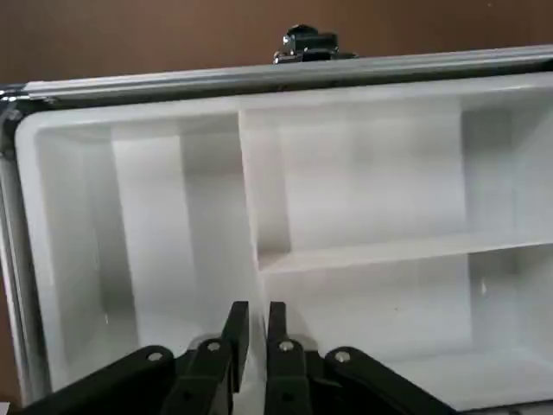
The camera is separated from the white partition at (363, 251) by 16 cm.
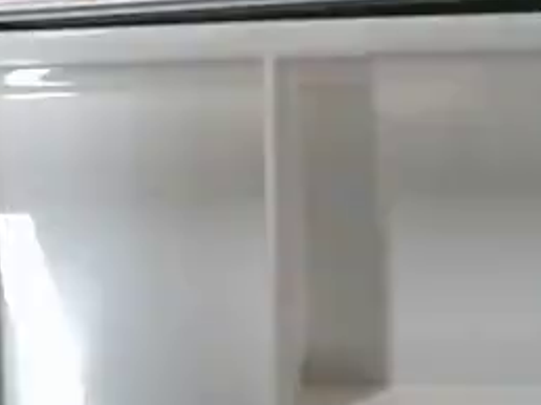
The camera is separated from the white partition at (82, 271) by 18 cm.
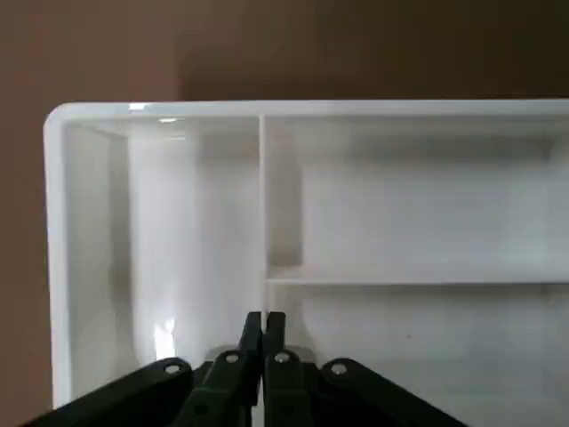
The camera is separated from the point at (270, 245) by 20 cm.
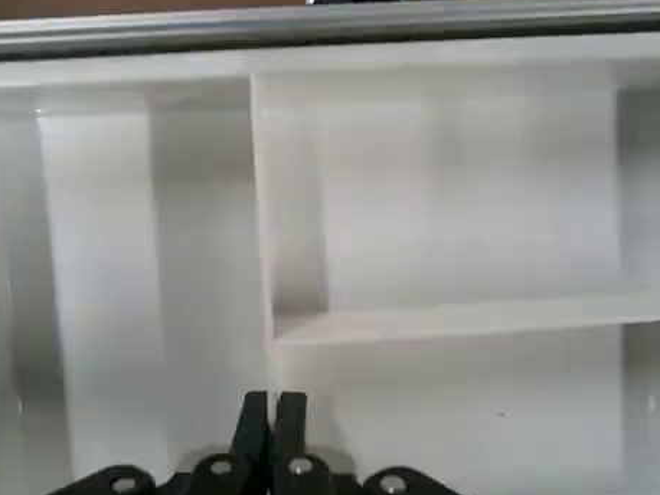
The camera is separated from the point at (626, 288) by 18 cm.
